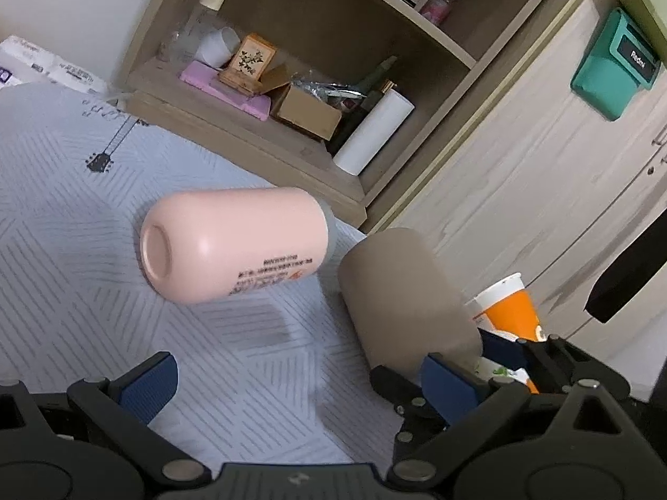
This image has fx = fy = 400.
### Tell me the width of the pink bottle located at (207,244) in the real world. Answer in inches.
2.2 in

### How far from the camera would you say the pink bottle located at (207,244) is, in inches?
7.3 in

